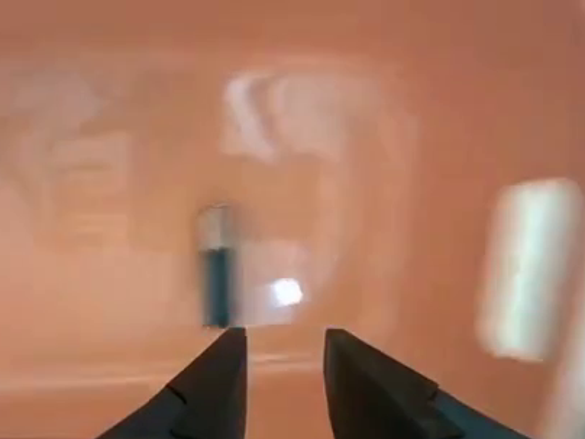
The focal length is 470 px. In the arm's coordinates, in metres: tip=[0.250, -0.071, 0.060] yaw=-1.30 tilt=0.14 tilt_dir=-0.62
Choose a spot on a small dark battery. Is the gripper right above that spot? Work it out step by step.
Small dark battery: at (217, 233)
Where the gripper would land: (253, 264)
Offset right in the picture ≈ -0.014 m
Offset up in the picture ≈ 0.011 m
Picture right, in the arm's axes = (cos(yaw), sin(yaw)) = (cos(-1.30), sin(-1.30)) = (0.267, -0.964)
Picture up, in the arm's axes = (-sin(yaw), cos(yaw)) = (0.964, 0.267)
Move = offset right × picture right + offset up × picture up = -0.014 × (0.267, -0.964) + 0.011 × (0.964, 0.267) = (0.007, 0.016) m
New position = tip + move = (0.250, -0.071) + (0.007, 0.016) = (0.257, -0.055) m
Length of the move = √(0.007² + 0.016²) = 0.017 m
Lined up (within 0.02 m)? 0.017 < 0.02, so yes
